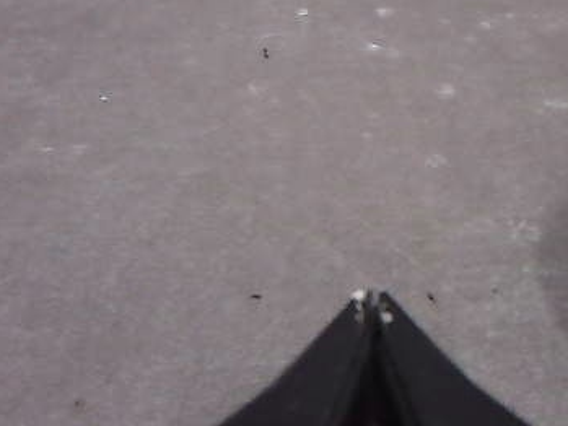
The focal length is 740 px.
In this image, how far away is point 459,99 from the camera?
455mm

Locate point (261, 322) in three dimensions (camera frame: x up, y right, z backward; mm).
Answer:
(-44, -9, -300)

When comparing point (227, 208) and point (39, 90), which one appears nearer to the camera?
point (227, 208)

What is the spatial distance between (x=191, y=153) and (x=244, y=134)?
3.4cm

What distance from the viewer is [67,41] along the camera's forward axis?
527 mm

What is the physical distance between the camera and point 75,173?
39.0 cm

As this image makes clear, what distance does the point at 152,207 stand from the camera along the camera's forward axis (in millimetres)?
365

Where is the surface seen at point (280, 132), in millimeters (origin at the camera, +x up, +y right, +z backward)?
(46, -2, -424)

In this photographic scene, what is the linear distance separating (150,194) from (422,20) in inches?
11.49

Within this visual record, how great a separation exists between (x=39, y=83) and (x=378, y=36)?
0.233 metres

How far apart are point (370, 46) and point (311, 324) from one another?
0.282m

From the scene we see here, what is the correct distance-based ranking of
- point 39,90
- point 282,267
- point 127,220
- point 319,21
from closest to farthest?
point 282,267 < point 127,220 < point 39,90 < point 319,21

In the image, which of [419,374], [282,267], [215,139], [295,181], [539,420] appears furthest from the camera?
[215,139]

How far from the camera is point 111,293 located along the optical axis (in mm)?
317

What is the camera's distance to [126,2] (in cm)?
58.8

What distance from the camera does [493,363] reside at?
279mm

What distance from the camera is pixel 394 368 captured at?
3.96 inches

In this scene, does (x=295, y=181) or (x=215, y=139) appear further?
(x=215, y=139)

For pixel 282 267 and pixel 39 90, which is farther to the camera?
pixel 39 90

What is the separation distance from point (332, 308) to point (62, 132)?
7.99 inches

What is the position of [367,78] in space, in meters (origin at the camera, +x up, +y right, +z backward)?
(0.088, 0.054, -0.479)

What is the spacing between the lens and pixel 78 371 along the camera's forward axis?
28.4cm

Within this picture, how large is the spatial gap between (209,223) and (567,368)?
17.2cm
